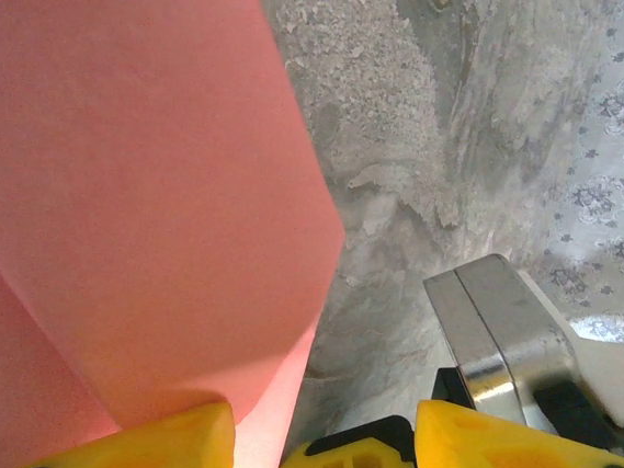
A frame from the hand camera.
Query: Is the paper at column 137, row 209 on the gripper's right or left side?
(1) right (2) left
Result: 2
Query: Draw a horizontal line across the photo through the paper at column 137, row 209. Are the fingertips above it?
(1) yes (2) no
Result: 2
